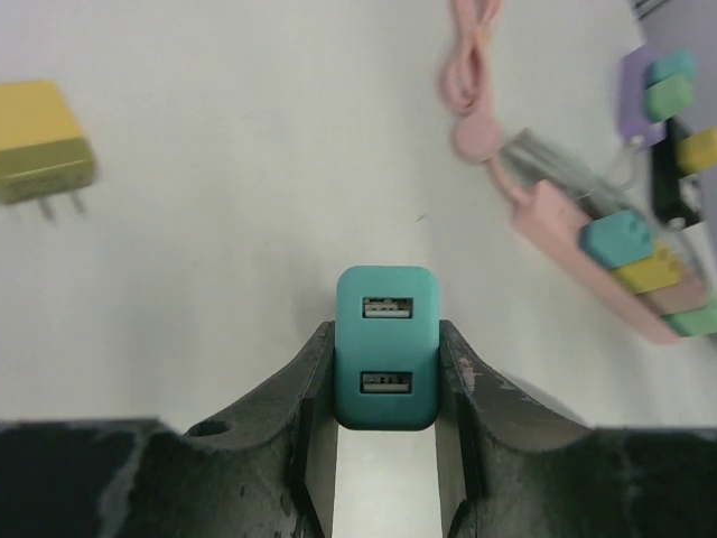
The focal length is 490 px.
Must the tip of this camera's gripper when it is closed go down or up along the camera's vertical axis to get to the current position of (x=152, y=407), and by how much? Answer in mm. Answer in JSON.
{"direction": "down", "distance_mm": 46}

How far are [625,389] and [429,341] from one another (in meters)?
0.402

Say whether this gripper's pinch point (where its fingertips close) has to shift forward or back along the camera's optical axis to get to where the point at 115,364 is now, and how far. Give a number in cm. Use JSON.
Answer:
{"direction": "forward", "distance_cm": 8.4}

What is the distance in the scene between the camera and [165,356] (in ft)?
0.801

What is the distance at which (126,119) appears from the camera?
0.879ft

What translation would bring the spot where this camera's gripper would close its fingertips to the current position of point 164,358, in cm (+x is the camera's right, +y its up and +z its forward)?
(-10.4, -2.5, 9.5)

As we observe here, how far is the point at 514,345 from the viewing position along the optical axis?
36.9 cm

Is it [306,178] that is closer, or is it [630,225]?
[306,178]

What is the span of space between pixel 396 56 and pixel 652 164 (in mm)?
387

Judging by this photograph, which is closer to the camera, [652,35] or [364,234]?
[364,234]

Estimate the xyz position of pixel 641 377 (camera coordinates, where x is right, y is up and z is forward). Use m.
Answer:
(0.274, -0.105, 0.446)

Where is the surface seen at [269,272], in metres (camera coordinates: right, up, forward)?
(-0.051, -0.002, 0.284)

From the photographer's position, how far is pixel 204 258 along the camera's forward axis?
26.8cm

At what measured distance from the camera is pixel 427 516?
0.951ft

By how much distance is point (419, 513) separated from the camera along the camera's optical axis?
288mm

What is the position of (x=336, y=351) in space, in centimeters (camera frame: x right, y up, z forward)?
(-0.5, -2.0, 11.7)

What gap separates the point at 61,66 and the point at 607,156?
0.517 metres

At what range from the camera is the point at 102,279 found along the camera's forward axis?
24.0 cm

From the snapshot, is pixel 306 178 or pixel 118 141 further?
pixel 306 178

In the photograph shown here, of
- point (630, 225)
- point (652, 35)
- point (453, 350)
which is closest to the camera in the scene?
point (453, 350)

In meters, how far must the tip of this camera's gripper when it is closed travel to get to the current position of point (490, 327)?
0.233

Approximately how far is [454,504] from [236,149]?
25.3cm

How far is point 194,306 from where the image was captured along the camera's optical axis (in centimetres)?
25.8

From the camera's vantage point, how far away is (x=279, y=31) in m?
0.339

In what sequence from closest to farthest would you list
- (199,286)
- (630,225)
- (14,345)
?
1. (14,345)
2. (199,286)
3. (630,225)

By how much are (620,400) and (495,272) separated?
0.176 m

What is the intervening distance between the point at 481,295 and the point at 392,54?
0.207 metres
